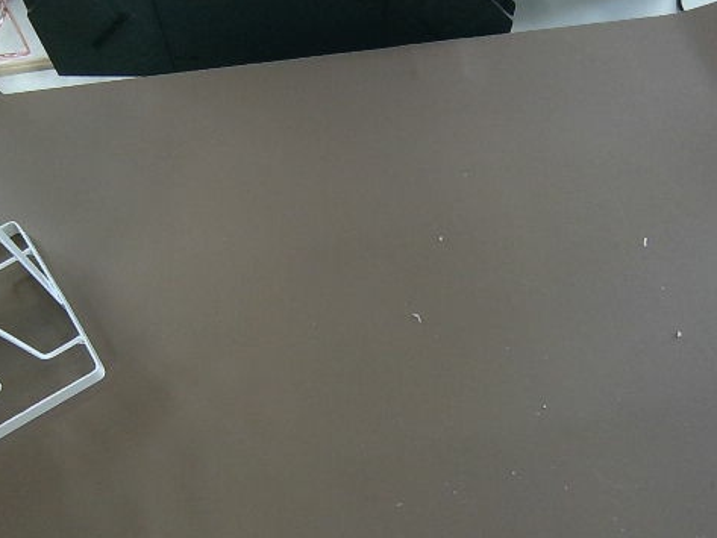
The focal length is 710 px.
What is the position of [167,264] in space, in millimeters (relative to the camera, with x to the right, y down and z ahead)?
(-133, -3, 493)

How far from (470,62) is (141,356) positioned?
34.2 cm

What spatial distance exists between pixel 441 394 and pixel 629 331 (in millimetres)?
139

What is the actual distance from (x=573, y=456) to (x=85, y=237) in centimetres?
36.4

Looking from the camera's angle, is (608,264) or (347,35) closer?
(608,264)

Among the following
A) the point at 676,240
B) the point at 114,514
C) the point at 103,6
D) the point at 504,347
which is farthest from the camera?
the point at 103,6

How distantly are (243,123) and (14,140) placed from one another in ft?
0.56

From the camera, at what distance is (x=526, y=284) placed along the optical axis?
494 mm

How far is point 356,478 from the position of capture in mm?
433

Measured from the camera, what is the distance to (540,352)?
472 mm

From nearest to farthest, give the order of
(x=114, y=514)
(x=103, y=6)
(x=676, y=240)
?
(x=114, y=514) < (x=676, y=240) < (x=103, y=6)

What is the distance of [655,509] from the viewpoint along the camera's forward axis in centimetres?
43.0

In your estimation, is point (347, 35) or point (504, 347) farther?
point (347, 35)

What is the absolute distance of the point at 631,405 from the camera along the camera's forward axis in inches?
18.02

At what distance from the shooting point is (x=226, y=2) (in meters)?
0.57

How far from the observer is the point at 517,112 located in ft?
1.83

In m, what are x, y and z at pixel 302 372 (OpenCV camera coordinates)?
(-0.037, 0.068, 0.462)

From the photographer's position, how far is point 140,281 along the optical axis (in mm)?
488

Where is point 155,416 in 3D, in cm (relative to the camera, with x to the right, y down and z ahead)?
(-13.0, 9.4, 44.7)

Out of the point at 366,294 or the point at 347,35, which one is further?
the point at 347,35

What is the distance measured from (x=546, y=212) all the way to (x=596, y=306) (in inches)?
3.11

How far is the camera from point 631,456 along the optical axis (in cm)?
44.4

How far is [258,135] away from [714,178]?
346 mm
